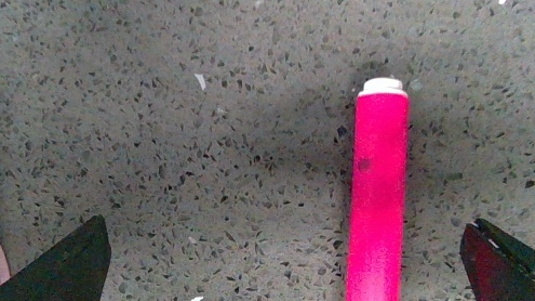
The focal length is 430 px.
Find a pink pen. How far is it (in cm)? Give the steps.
Pixel: (373, 280)
Edge pixels: (349, 232), (401, 235)
Span in the image = √((401 − 349)² + (235 − 232)²) = 52 px
Real span ≈ 1.4 cm
Depth = focal length × real span ÷ span in the image = 430 × 1.4 ÷ 52 = 11.6 cm
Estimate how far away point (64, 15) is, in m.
0.15
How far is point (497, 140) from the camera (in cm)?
12.9
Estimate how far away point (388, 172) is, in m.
0.12
